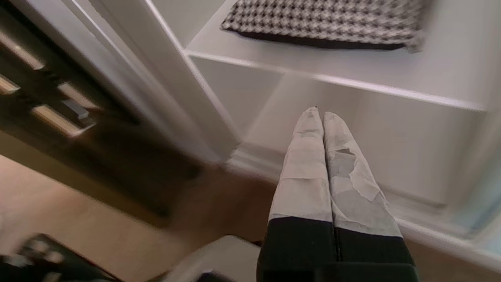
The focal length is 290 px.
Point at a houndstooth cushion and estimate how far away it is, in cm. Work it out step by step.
Position in the image: (323, 8)
Endpoints: (230, 10), (426, 10)
Size in the image = 426 - 230 = 196 px
True size: about 39.6 cm
Distance from the camera = focal length * true size / size in the image = 290 * 39.6 / 196 = 58.6 cm
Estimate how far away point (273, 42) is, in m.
0.69
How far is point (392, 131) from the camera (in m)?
1.01
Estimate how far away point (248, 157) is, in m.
1.10
